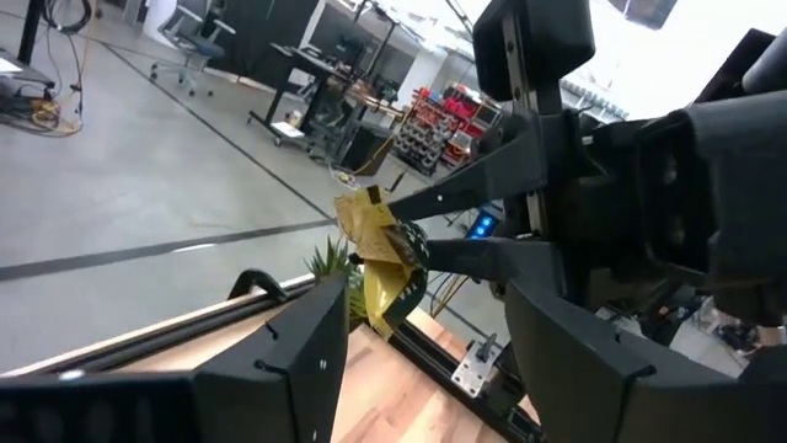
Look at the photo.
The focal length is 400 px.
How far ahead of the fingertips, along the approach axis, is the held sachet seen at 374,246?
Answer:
1.1 in
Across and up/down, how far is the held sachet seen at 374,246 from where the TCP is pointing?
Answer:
Left 0.7 in; up 0.1 in
